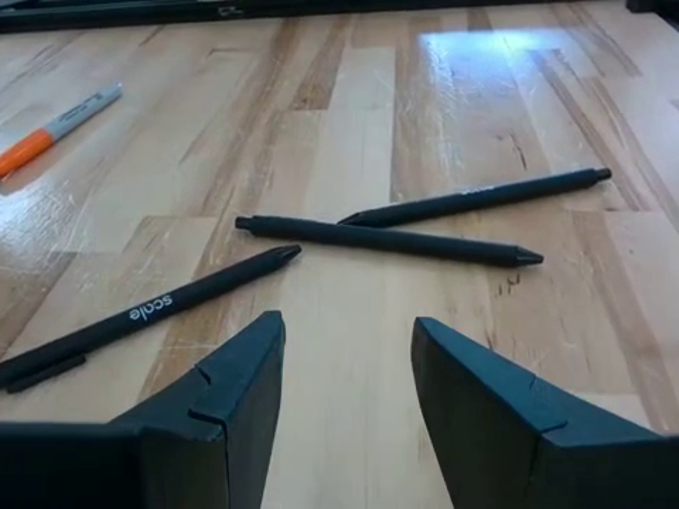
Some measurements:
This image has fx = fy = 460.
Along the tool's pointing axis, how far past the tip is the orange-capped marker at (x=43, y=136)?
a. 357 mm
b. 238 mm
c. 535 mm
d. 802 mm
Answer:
b.
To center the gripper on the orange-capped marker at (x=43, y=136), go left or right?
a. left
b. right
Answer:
a.
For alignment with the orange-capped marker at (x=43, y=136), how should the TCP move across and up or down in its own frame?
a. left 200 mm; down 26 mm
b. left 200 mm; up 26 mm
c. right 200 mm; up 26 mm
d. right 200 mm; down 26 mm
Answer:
b.
